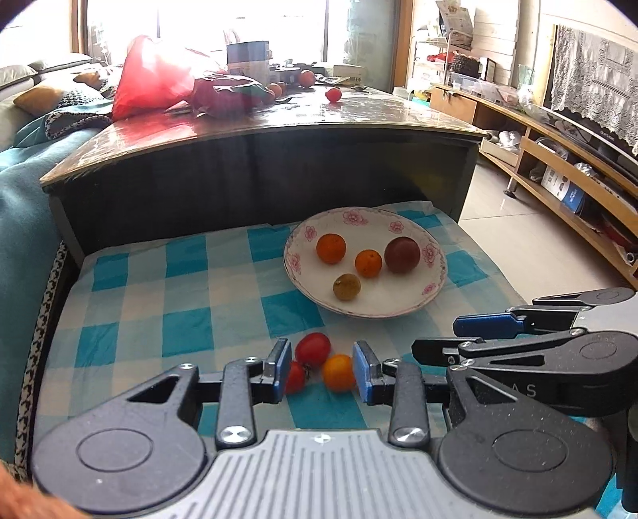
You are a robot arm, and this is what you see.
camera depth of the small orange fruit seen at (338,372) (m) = 0.228
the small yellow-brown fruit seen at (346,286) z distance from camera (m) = 0.299
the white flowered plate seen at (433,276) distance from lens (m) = 0.311
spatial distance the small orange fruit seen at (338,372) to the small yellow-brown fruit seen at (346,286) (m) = 0.097
